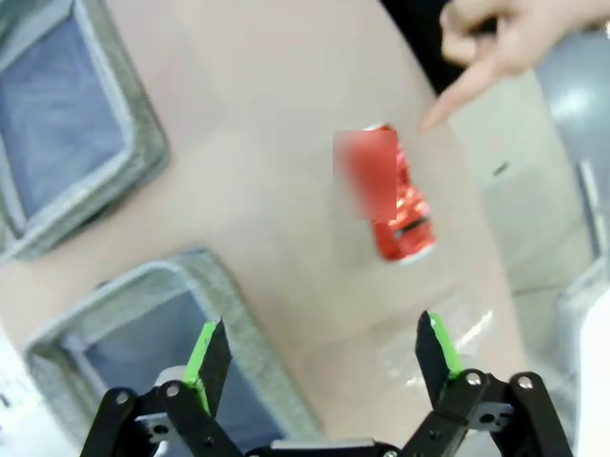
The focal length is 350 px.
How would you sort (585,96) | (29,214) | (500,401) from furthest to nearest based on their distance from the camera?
(585,96) → (29,214) → (500,401)

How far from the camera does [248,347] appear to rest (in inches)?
11.55

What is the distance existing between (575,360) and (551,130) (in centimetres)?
115.4

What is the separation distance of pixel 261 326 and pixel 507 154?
1.41m

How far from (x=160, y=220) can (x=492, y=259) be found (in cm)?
35.9

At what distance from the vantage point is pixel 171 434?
0.09 metres

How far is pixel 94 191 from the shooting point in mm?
249

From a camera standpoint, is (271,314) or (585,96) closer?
(271,314)

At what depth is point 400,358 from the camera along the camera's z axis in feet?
1.16

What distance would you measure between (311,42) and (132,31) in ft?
0.67

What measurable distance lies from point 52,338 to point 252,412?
228mm

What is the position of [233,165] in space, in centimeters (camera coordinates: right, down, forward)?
(-6.6, -6.9, 32.8)

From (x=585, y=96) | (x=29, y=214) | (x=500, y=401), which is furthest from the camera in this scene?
(x=585, y=96)

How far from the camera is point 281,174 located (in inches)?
13.07

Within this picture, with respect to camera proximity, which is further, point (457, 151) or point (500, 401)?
point (457, 151)

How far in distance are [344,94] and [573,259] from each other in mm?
1693

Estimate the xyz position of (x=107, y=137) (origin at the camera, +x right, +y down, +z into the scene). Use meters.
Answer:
(-0.201, -0.102, 0.310)

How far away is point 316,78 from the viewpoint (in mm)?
328

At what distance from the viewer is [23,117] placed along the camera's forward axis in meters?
0.30

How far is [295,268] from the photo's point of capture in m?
0.34

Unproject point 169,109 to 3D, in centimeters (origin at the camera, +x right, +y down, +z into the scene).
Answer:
(-13.5, -12.9, 32.0)

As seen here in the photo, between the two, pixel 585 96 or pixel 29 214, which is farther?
pixel 585 96

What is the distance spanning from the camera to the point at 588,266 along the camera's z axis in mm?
1380
